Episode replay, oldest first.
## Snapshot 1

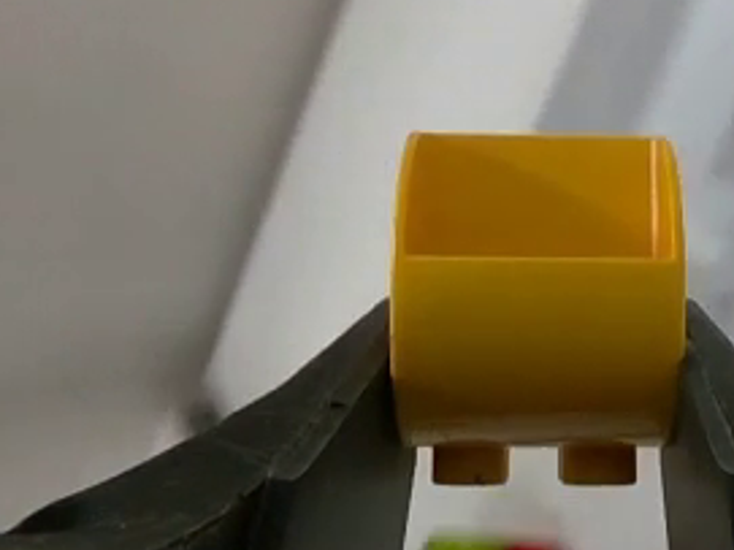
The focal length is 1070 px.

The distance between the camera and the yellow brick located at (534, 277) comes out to 11.3 cm.
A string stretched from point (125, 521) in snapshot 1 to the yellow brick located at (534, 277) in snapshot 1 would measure 5.0 cm.
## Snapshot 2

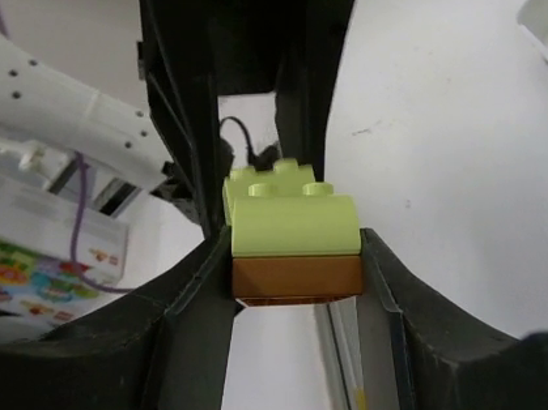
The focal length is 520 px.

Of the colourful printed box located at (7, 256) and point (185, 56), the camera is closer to point (185, 56).
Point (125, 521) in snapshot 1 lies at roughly 7.9 cm from the camera.
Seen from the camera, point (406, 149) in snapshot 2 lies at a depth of 48.6 cm.
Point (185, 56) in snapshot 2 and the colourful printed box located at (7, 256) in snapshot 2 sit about 75.7 cm from each other.
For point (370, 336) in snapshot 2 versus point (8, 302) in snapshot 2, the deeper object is point (8, 302) in snapshot 2.
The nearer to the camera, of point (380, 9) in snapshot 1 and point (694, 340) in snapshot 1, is point (694, 340) in snapshot 1.
